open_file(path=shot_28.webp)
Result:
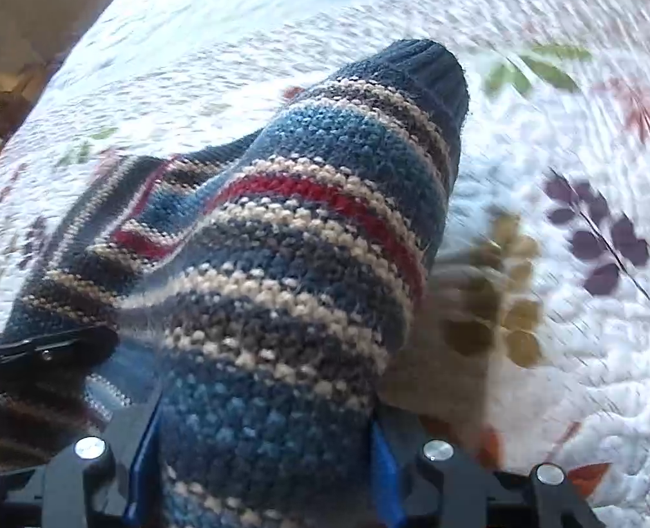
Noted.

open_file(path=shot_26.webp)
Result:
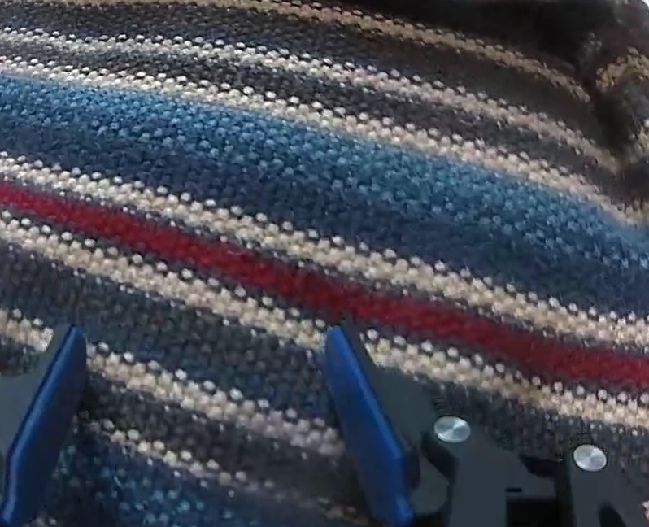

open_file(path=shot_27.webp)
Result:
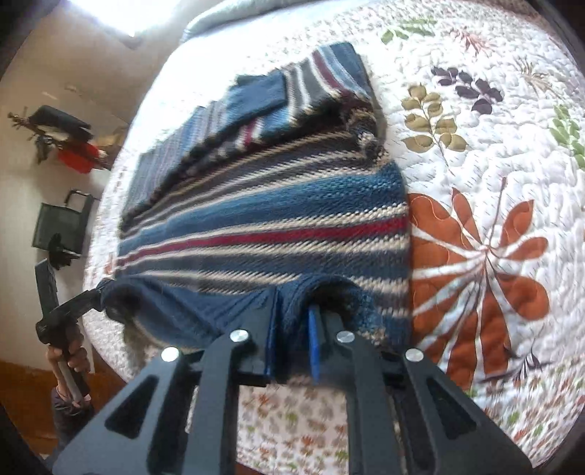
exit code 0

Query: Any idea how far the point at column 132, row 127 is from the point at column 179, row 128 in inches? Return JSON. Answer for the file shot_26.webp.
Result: {"answer_in": 0.6}
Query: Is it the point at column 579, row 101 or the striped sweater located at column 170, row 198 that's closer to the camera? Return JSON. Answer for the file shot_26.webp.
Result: {"answer": "striped sweater located at column 170, row 198"}
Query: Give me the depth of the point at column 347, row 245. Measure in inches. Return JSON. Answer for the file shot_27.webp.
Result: {"answer_in": 6.1}
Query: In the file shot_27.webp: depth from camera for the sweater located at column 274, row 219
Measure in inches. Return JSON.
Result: {"answer_in": 7.7}
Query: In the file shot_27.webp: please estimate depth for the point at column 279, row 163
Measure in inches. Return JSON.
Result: {"answer_in": 8.2}
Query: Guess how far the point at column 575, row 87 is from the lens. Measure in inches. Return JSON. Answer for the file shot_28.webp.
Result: {"answer_in": 10.0}
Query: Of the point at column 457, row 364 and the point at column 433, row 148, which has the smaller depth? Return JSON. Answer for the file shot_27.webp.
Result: {"answer": "point at column 457, row 364"}
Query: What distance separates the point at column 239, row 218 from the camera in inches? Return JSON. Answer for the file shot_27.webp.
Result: {"answer_in": 8.6}
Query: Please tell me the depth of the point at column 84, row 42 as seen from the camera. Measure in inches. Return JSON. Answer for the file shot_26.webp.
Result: {"answer_in": 5.9}
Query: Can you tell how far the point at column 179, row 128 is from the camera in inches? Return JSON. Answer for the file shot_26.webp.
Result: {"answer_in": 5.3}
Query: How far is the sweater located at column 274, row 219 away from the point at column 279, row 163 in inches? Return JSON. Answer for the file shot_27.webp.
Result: {"answer_in": 2.3}
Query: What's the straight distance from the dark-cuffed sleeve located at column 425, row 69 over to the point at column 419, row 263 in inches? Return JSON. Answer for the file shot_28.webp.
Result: {"answer_in": 3.3}
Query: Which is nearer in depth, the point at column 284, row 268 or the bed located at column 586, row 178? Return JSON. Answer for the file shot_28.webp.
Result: {"answer": "point at column 284, row 268"}
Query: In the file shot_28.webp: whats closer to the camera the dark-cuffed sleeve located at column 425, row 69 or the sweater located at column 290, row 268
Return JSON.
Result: {"answer": "sweater"}
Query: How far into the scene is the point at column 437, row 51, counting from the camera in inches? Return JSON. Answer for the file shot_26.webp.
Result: {"answer_in": 5.9}
